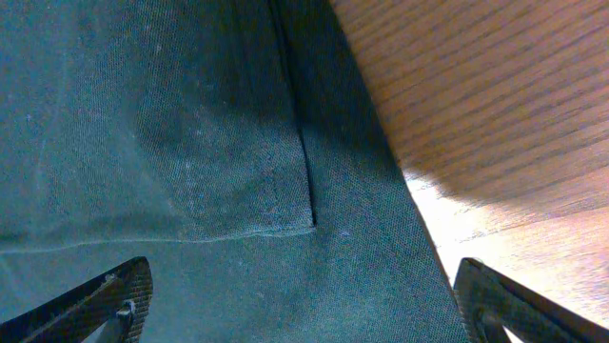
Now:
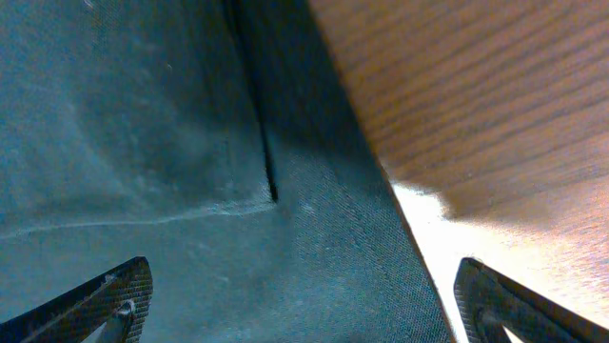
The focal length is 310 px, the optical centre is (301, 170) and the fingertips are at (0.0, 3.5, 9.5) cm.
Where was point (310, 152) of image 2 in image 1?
[349, 183]
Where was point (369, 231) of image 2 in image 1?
[401, 255]
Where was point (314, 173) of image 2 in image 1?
[351, 201]
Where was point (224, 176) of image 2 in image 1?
[269, 203]
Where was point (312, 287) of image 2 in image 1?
[344, 305]
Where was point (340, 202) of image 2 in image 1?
[374, 228]
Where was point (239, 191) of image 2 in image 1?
[283, 217]
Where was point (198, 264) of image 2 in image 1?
[236, 280]
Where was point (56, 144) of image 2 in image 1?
[114, 167]
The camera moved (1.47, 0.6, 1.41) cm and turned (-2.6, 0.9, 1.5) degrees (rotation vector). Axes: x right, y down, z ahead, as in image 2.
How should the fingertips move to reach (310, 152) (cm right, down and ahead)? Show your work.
In image 1: (349, 183)
Lens distortion: small
Without the rotation = (349, 183) rotated by (2.6, -0.9, -1.5) degrees = (344, 168)
Shift in x = 344 - 310 = 34 px
Pixels from centre = 344 - 301 = 43 px
Depth = (focal length * move right - pixels from centre * move ahead) / shift = (310 * 1.47 - 43 * 1.41) / 34 = (455.7 - 60.63) / 34 = 395.07 / 34 = 11.6 cm
Right of the camera = (x - centre x) * depth / focal length = (310 - 301) * 11.6 / 310 = 0.3 cm
Down from the camera = (y - centre y) * depth / focal length = (152 - 170) * 11.6 / 310 = -0.7 cm
From the fingertips = (right, down, depth) - fingertips = (0.3, -0.7, 11.6) - (0.0, 3.5, 9.5) = (0.3, -4.2, 2.1) cm
Is that point where the fingertips would close? no
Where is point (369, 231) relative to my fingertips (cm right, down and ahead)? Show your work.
In image 1: (401, 255)
Lens distortion: small
Without the rotation = (401, 255) rotated by (2.6, -0.9, -1.5) degrees = (397, 237)
Shift in x = 397 - 369 = 28 px
Pixels from centre = 397 - 301 = 96 px
Depth = (focal length * move right - pixels from centre * move ahead) / shift = (310 * 1.47 - 96 * 1.41) / 28 = (455.7 - 135.36) / 28 = 320.34 / 28 = 11.4 cm
Right of the camera = (x - centre x) * depth / focal length = (369 - 301) * 11.4 / 310 = 2.5 cm
Down from the camera = (y - centre y) * depth / focal length = (231 - 170) * 11.4 / 310 = 2.2 cm
From the fingertips = (right, down, depth) - fingertips = (2.5, 2.2, 11.4) - (0.0, 3.5, 9.5) = (2.5, -1.3, 1.9) cm
Is that point where the fingertips would close? no
